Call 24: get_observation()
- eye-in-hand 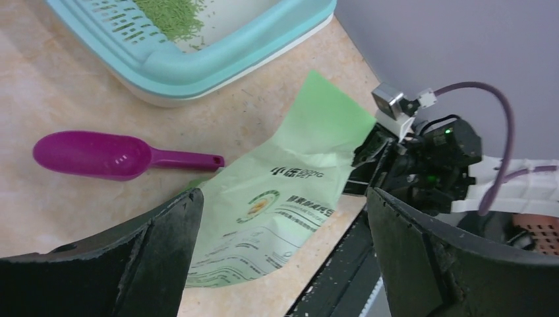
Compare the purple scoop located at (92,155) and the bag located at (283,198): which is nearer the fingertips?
The bag is the nearer one.

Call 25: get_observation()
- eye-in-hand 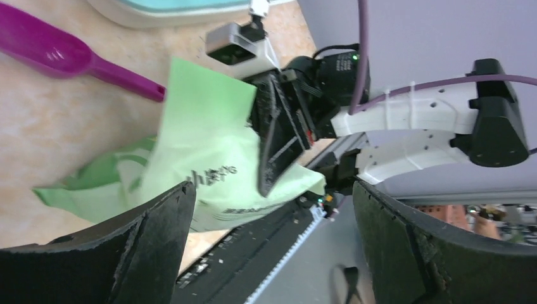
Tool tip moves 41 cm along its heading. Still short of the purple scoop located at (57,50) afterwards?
No

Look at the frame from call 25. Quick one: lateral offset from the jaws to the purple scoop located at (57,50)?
My estimate is 27.0 cm left.

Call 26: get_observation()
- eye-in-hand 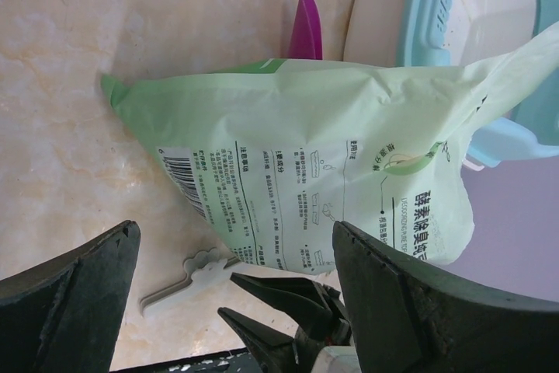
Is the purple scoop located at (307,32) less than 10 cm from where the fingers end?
No

